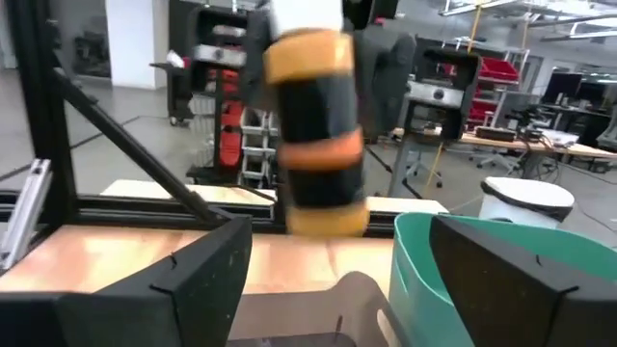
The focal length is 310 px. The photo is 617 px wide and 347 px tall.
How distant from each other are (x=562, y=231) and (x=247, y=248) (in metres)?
0.48

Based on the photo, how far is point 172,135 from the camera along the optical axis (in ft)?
11.34

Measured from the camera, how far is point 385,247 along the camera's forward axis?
1.776 feet

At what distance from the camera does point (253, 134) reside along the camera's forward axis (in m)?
2.10

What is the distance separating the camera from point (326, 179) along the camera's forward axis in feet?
0.38

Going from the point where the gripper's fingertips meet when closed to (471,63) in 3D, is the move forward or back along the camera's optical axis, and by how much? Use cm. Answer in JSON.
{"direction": "forward", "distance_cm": 7.9}

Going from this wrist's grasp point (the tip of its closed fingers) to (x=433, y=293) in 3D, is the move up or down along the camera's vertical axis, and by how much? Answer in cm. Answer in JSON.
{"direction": "down", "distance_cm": 8.5}

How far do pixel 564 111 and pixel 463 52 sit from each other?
5274 millimetres

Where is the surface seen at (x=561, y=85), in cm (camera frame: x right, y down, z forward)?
(350.7, -123.6, 429.0)

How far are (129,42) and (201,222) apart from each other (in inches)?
194.33

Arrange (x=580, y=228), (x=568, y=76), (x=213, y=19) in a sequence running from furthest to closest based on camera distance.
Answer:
(x=568, y=76) > (x=580, y=228) > (x=213, y=19)

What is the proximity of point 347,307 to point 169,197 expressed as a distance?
15.32 inches

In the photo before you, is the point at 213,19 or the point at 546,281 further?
the point at 213,19

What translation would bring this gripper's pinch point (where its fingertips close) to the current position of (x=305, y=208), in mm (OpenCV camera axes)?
(-13, -5, 10)

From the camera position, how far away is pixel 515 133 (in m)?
2.24

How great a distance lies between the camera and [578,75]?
165.49 inches

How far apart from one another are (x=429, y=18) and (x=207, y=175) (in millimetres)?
4027

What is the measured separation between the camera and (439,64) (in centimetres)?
20.4

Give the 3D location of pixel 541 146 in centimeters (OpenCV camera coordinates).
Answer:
(164.3, -19.0, 218.9)

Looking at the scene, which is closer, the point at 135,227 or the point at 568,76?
the point at 135,227

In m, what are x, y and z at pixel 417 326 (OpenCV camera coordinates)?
(0.101, 0.143, 0.290)

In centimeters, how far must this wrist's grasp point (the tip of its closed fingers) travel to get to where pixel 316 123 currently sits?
3.8

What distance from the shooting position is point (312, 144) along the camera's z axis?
114 millimetres

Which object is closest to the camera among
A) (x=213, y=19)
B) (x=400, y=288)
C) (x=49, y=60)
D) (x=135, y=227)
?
(x=213, y=19)

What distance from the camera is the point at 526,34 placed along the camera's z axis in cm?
465.3

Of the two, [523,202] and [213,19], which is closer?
[213,19]

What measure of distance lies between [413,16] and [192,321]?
5.28 meters
